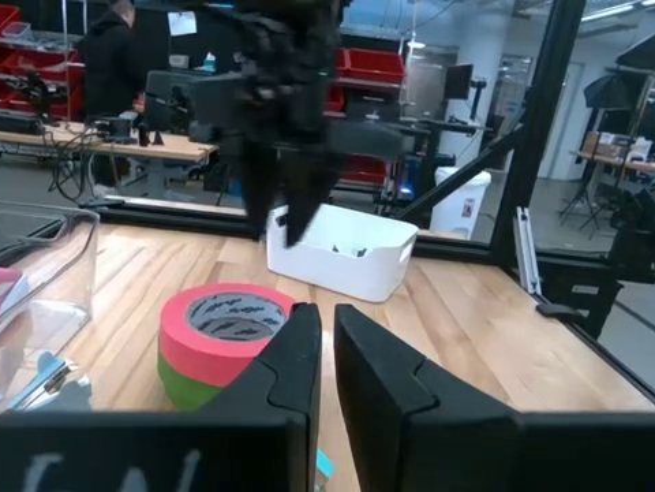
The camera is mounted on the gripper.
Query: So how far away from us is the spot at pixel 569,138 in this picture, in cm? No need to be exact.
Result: 532 cm.
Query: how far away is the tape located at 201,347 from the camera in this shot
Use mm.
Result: 298 mm.
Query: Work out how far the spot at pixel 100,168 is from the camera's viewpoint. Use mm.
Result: 2434 mm.
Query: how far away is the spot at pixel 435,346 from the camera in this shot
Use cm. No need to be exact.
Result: 50 cm.
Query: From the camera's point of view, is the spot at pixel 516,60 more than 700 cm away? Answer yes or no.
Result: No.
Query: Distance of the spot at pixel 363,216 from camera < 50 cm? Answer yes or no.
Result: No.
